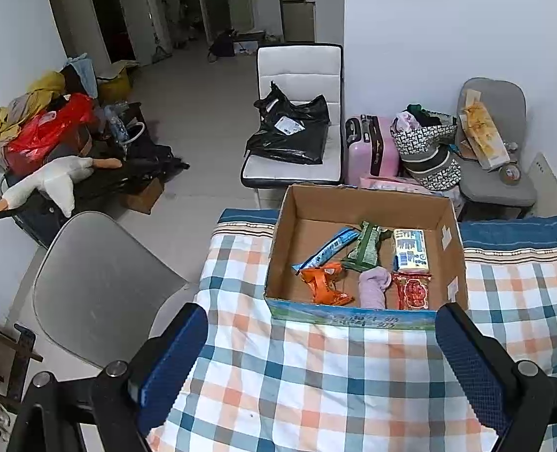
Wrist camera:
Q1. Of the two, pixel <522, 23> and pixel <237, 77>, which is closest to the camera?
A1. Pixel <522, 23>.

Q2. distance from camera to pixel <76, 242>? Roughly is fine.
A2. 66 cm.

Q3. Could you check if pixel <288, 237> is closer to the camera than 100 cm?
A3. Yes.

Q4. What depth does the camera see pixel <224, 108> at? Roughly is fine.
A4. 262 cm.

